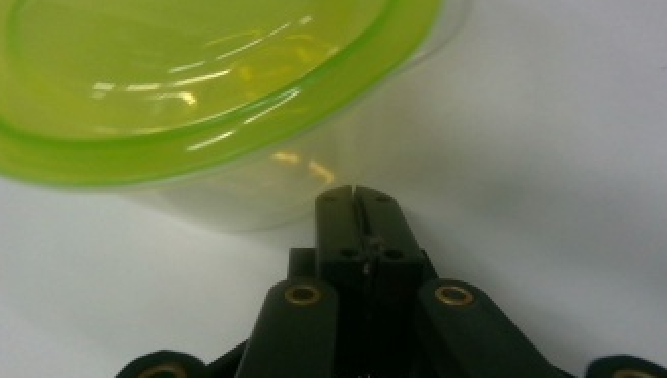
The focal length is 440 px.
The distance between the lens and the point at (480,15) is 14.5 cm.
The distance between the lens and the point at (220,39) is 14.6 cm.
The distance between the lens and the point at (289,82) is 12.4 cm.
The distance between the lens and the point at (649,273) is 10.4 cm.
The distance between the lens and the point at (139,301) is 11.6 cm.
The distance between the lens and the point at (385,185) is 10.4 cm.
